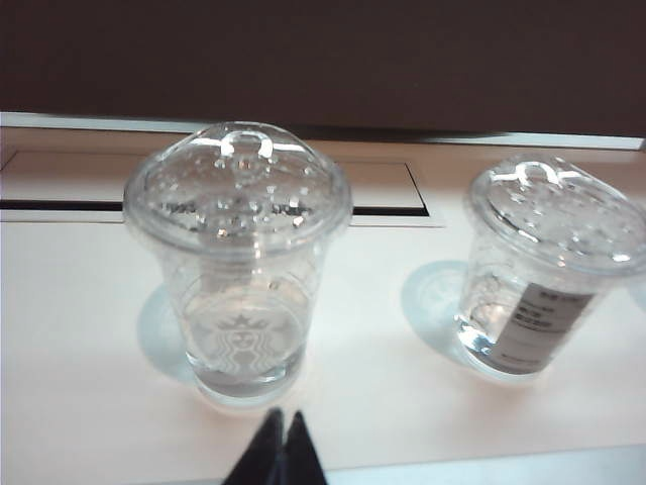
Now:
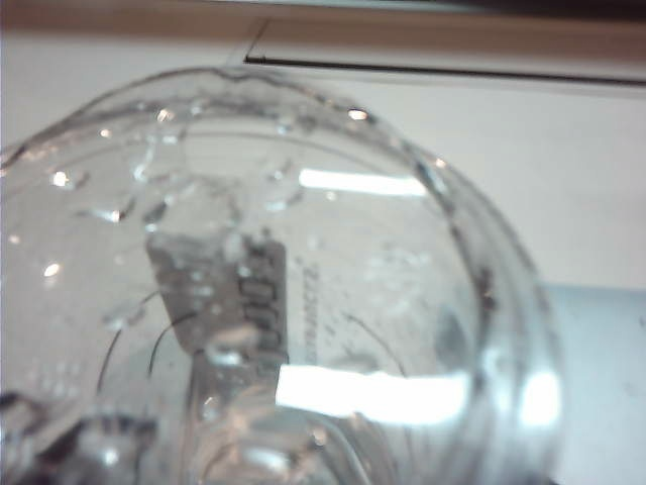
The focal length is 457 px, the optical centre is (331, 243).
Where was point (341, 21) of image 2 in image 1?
[103, 153]
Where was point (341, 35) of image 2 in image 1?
[97, 170]
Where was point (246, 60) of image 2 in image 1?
out of view
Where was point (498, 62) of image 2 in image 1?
hidden
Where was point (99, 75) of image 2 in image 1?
out of view
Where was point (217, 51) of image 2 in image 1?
out of view
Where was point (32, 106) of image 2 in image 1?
out of view
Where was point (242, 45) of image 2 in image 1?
out of view
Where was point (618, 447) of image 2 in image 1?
out of view
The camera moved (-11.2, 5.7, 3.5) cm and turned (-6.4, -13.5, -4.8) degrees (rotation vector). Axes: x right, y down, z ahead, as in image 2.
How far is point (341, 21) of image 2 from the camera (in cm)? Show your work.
In image 1: (103, 153)
Lens distortion: small
Without the rotation = (103, 153) rotated by (6.4, 13.5, 4.8) degrees = (230, 94)
Shift in x = 230 - 341 = -111 px
Pixels from centre = 230 - 331 = -101 px
Depth = (focal length × move right - pixels from centre × move ahead) / shift = (457 × (-11.2) - (-101) × 3.5) / (-111) = (-5118.4 - (-353.5)) / (-111) = -4764.9 / (-111) = 42.9 cm
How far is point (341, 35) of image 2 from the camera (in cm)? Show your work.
In image 1: (97, 170)
Lens distortion: small
Without the rotation = (97, 170) rotated by (6.4, 13.5, 4.8) degrees = (225, 111)
Shift in x = 225 - 341 = -116 px
Pixels from centre = 225 - 331 = -106 px
Depth = (focal length × move right - pixels from centre × move ahead) / shift = (457 × (-11.2) - (-106) × 3.5) / (-116) = (-5118.4 - (-371)) / (-116) = -4747.4 / (-116) = 40.9 cm
